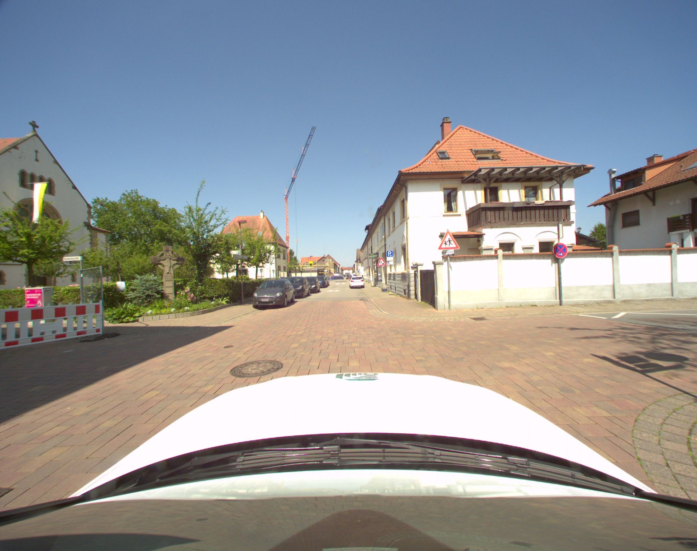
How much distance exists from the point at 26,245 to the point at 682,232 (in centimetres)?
3650

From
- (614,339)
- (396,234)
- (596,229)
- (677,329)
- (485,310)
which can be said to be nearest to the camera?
(614,339)

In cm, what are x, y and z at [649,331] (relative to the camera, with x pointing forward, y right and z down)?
(574, 652, 126)

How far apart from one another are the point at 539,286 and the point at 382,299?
815 cm

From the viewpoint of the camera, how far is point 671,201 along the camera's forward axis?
1858 cm

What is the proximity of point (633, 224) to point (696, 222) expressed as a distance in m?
4.92

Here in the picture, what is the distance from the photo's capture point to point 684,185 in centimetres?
1788

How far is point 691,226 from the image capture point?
16649 millimetres

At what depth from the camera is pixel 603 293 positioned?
1017 cm

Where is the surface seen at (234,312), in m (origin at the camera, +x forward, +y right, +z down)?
(11.99, -5.47, 1.76)

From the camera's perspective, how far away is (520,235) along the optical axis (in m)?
12.8

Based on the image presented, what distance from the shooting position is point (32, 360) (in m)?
5.34

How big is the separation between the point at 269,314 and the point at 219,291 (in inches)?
165

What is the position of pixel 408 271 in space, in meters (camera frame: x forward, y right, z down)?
(14.46, 3.07, -0.13)

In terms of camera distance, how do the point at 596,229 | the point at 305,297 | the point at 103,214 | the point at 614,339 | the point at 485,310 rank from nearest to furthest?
the point at 614,339, the point at 485,310, the point at 305,297, the point at 103,214, the point at 596,229

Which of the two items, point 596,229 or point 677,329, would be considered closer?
point 677,329

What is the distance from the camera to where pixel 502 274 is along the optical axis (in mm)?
10059

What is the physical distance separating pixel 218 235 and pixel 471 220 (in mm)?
12882

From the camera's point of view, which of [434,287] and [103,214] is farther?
[103,214]

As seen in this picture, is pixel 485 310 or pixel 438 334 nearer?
pixel 438 334

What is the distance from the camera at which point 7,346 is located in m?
6.09

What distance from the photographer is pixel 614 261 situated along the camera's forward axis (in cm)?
1018

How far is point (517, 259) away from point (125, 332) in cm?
1398
